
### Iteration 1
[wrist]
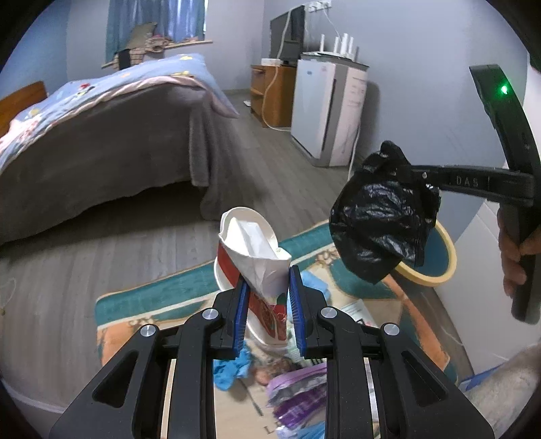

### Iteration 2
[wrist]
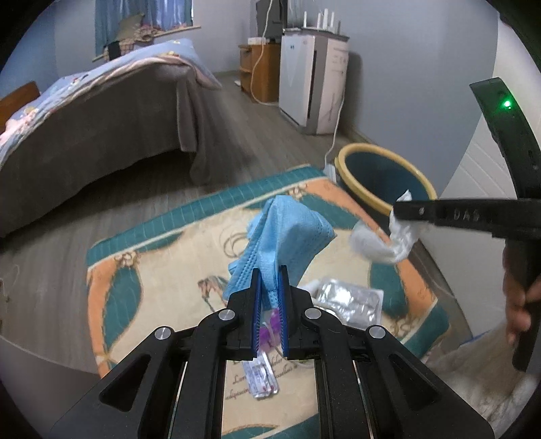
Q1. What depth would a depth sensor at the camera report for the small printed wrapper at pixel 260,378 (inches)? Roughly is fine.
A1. I'd estimate 7 inches.

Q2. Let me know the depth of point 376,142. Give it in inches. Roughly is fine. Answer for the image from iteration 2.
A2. 35 inches or so.

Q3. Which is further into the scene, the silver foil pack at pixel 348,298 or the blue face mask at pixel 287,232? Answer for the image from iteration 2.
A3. The silver foil pack sits farther back.

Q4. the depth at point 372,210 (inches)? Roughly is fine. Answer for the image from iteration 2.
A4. Maybe 14 inches.

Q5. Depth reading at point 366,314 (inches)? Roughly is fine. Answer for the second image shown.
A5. Around 9 inches.

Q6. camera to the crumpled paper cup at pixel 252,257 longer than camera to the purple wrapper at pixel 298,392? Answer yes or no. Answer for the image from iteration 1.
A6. No

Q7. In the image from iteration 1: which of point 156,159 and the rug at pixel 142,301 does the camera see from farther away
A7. Point 156,159 is the farther one.

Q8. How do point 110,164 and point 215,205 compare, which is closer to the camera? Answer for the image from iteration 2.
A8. That would be point 215,205.

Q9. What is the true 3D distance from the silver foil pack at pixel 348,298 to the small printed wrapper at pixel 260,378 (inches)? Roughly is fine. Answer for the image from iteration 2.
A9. roughly 6 inches

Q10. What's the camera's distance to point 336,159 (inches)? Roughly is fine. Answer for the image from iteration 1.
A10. Its depth is about 42 inches.

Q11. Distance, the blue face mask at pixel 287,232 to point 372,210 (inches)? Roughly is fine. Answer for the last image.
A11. Straight line: 12 inches.

